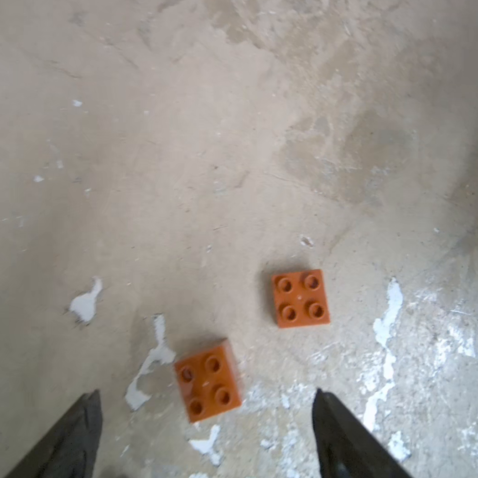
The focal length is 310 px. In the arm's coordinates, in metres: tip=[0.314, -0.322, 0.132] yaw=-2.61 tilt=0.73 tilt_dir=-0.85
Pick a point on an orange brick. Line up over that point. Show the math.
Orange brick: at (207, 381)
Going straight down, the gripper lands at: (234, 370)
Gap right in the picture ≈ -0.016 m
Gap up in the picture ≈ -0.005 m
Picture right, in the arm's axes = (cos(yaw), sin(yaw)) = (cos(-2.61), sin(-2.61)) = (-0.862, -0.507)
Picture up, in the arm's axes = (-sin(yaw), cos(yaw)) = (0.507, -0.862)
Move = gap right × picture right + gap up × picture up = -0.016 × (-0.862, -0.507) + (-0.005) × (0.507, -0.862) = (0.011, 0.012) m
Goal = tip + move = (0.314, -0.322) + (0.011, 0.012) = (0.325, -0.310) m
Distance to move = √(0.011² + 0.012²) = 0.016 m
Lined up before moving (within 0.02 m)? 0.016 < 0.02, so yes
